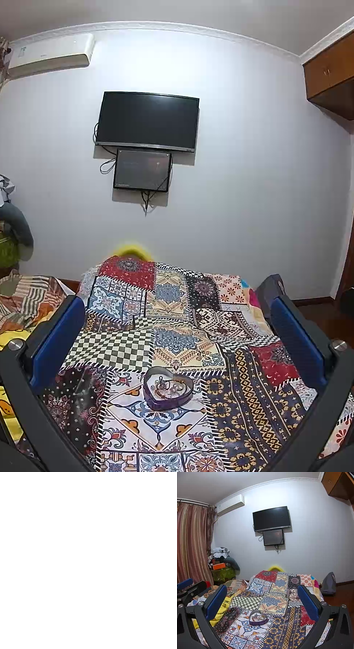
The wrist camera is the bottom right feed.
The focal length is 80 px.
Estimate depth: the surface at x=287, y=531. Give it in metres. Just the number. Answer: 1.49
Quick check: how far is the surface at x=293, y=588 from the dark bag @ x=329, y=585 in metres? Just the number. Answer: 0.96
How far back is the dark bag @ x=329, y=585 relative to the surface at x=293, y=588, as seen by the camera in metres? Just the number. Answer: 0.37
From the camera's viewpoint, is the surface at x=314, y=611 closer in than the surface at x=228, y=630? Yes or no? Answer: Yes
